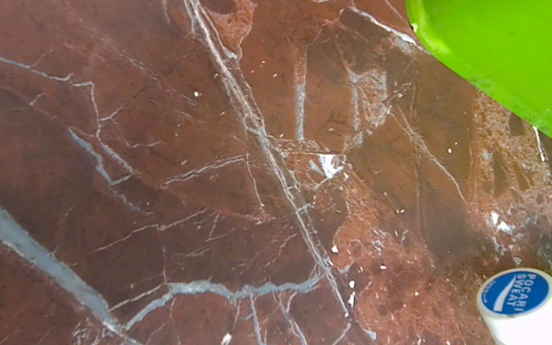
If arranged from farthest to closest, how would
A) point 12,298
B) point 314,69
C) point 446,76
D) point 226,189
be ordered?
1. point 446,76
2. point 314,69
3. point 226,189
4. point 12,298

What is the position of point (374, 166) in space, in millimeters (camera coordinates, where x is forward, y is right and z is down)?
(211, 42, -3)

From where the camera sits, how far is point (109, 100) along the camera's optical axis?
0.146 meters

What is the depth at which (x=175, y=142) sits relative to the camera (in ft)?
0.520

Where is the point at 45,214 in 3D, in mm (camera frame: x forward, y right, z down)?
(132, -73, 12)

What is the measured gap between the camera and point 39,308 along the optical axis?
129 millimetres

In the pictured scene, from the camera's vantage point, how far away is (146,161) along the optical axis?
0.497 feet

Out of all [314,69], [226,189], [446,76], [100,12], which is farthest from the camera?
[446,76]

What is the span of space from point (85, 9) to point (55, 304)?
92 millimetres

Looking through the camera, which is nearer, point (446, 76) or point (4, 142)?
point (4, 142)

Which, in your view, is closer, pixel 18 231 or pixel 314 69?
pixel 18 231

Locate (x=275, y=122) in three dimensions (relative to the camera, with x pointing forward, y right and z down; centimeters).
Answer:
(18.3, -0.1, -2.0)

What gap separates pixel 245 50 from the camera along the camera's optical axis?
179 millimetres

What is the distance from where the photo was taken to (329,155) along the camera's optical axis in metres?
0.198

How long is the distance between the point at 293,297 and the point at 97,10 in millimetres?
124

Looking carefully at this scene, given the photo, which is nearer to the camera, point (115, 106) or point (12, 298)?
point (12, 298)

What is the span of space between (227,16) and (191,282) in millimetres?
97

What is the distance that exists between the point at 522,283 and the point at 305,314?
0.090 metres

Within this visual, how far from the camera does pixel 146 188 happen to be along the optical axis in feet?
0.494

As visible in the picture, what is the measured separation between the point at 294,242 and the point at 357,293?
0.037 meters

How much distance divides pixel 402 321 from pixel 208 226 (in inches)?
3.96

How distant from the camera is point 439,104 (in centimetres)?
24.1

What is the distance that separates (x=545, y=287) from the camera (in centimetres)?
19.6
